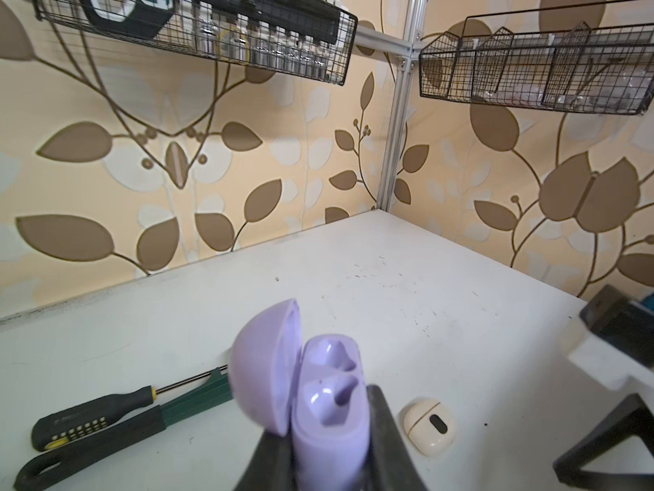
Is point (626, 189) further back in the scene than point (466, 426)?
yes

I want to know how far the shut cream case @ (428, 427) is from the camera.
27.7 centimetres

How far apart are the shut cream case @ (428, 427) and point (509, 232) in real space, point to point?
54.6 centimetres

Judge whether the screwdriver @ (97, 414) lies more than 60 centimetres away from the camera.
no

Point (509, 232) is how far from the camera?
65.4 centimetres

For point (102, 271) and point (601, 346), how much farther from the camera is the first?
31.1 centimetres

